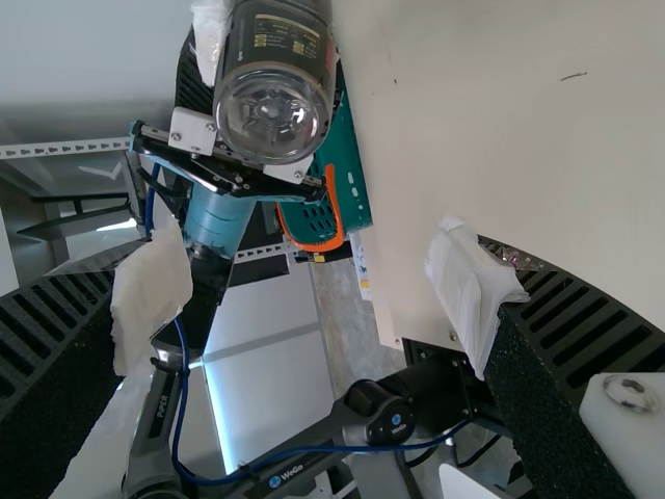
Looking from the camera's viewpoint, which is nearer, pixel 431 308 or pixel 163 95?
pixel 431 308

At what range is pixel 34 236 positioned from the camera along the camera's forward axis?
1.238 metres

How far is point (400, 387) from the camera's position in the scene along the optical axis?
54.8cm

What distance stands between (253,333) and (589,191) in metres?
2.512

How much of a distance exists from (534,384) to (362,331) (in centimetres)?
230.0

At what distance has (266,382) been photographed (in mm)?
2722

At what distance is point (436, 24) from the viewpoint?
1.571 ft

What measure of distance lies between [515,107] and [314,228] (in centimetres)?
45.5

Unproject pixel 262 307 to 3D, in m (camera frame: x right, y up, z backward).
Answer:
(-0.469, -0.384, -2.698)

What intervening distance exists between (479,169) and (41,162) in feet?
3.753

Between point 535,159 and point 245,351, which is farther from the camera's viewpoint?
point 245,351

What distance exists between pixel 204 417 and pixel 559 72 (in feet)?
8.821

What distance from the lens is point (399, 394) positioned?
1.740 ft

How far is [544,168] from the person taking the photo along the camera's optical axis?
395 mm

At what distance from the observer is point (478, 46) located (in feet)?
1.423

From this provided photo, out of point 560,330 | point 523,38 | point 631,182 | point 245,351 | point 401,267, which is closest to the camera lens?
point 560,330

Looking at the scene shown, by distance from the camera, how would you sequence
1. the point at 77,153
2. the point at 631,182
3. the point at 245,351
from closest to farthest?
the point at 631,182
the point at 77,153
the point at 245,351

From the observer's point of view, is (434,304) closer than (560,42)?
No

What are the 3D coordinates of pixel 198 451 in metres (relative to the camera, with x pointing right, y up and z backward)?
(-0.841, -1.268, -2.533)

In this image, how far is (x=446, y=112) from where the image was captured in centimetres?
49.5

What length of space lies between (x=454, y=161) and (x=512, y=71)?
0.405ft

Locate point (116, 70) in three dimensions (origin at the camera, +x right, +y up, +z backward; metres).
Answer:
(-0.484, 0.399, -0.902)

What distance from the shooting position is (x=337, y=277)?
245.5 centimetres
